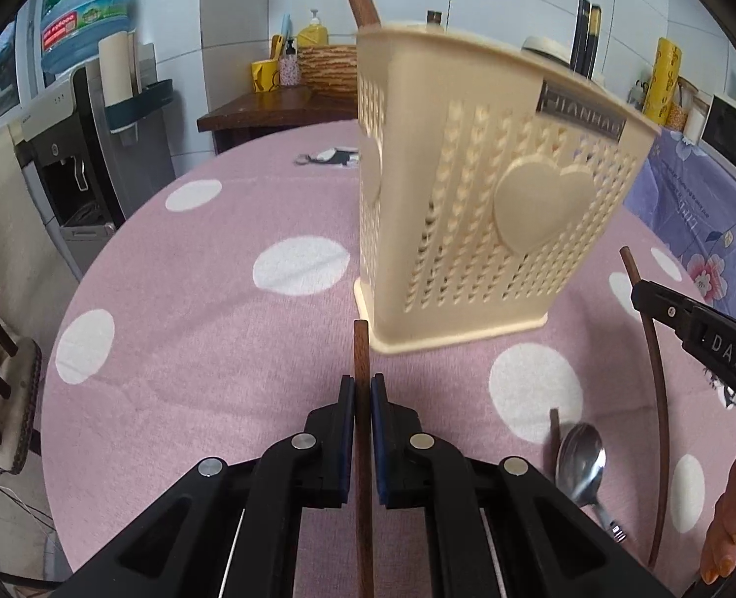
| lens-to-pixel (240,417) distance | 138 mm. |
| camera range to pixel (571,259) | 140 mm. |
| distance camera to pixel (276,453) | 69 mm. |
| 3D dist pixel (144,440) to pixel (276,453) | 117 mm. |
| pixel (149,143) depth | 560 mm. |
